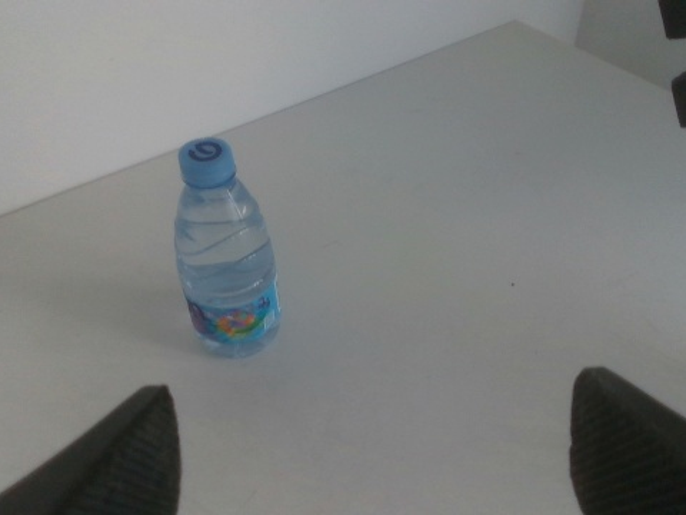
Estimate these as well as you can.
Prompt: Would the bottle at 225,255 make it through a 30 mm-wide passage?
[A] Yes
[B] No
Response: [B]

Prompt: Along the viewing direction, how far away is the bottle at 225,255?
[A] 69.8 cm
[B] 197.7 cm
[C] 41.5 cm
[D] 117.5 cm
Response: [C]

